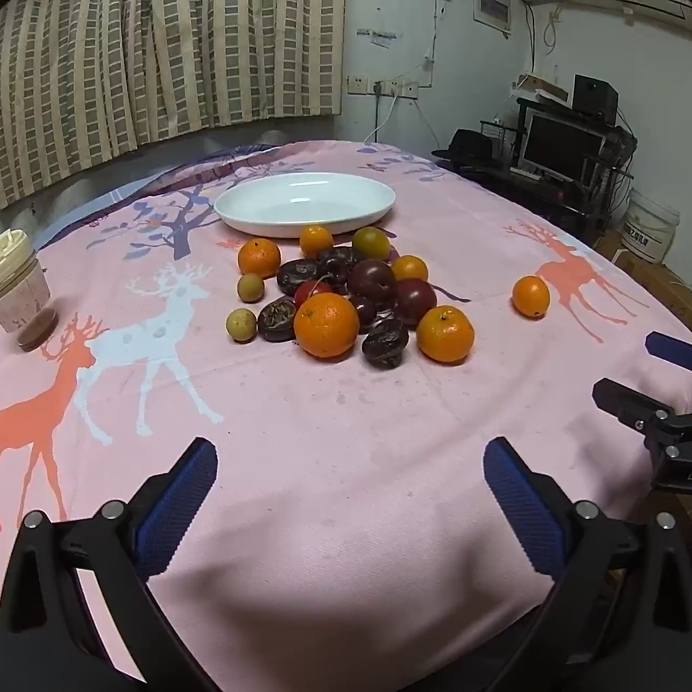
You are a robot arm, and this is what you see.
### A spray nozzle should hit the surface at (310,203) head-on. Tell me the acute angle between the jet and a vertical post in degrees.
3

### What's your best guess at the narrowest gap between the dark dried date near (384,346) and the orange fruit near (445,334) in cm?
1.2

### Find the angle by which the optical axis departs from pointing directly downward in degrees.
47

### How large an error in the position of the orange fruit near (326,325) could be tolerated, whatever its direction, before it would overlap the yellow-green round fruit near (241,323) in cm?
3.8

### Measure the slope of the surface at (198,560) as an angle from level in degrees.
0

